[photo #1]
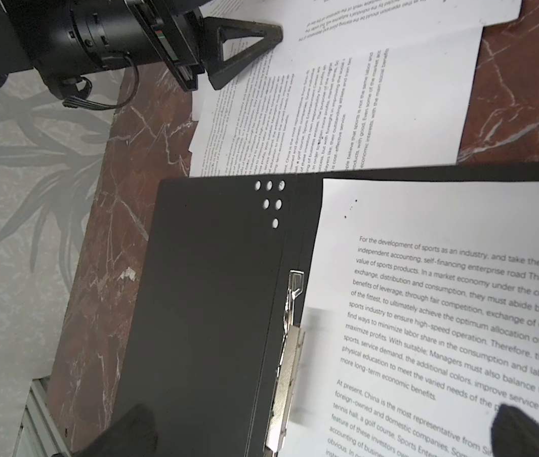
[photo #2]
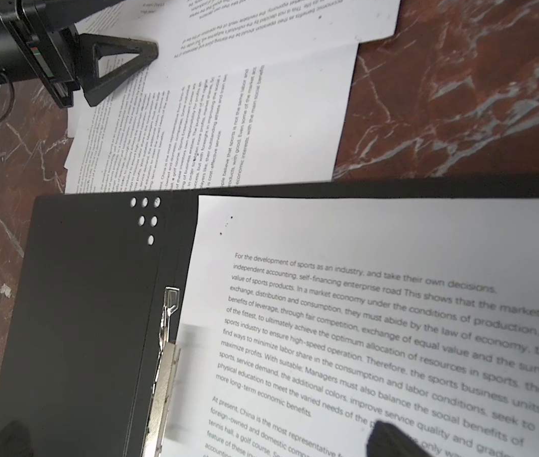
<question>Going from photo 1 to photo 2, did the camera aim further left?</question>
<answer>No</answer>
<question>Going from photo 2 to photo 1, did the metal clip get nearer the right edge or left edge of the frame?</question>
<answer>Right edge</answer>
